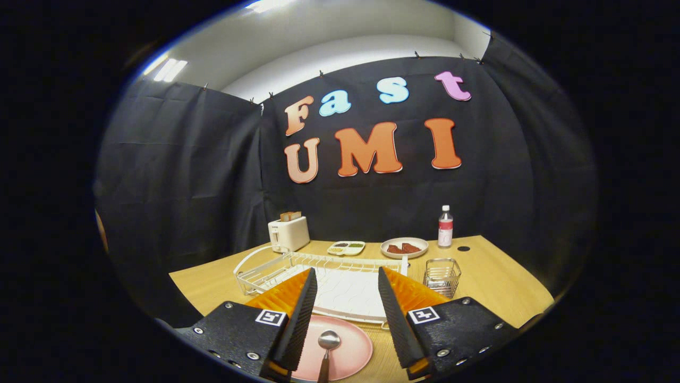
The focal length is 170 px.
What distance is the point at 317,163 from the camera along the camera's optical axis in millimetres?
1005

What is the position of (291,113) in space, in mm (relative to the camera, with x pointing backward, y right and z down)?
(-1100, -390, -721)

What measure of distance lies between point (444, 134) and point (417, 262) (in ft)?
2.183

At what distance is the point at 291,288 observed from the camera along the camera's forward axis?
10.5cm

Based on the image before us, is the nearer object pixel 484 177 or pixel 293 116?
pixel 484 177

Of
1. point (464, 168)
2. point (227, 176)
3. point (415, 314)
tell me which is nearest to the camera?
point (415, 314)

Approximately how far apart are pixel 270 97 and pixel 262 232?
1324 mm

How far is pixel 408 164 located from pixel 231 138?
1210 millimetres

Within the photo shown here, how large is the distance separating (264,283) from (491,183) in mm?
1007

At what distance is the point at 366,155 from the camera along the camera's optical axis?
2.849ft

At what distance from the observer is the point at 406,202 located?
79.3cm

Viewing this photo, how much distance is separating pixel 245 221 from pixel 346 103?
1.105 metres

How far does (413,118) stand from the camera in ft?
2.437

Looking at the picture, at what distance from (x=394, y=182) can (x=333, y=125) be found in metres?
0.524

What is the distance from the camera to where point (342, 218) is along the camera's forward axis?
3.111ft

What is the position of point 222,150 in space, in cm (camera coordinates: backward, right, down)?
(-95.3, -85.4, -38.0)

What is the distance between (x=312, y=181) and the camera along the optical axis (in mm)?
1028

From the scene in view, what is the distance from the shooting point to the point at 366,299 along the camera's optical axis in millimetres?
332

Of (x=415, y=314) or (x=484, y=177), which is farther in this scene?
(x=484, y=177)

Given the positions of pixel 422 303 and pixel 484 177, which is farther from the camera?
pixel 484 177

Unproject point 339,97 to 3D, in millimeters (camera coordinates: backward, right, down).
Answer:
(-921, -32, -729)

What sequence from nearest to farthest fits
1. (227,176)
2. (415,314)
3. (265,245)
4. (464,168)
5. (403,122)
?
(415,314), (464,168), (403,122), (265,245), (227,176)

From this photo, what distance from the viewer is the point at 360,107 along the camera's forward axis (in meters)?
0.865
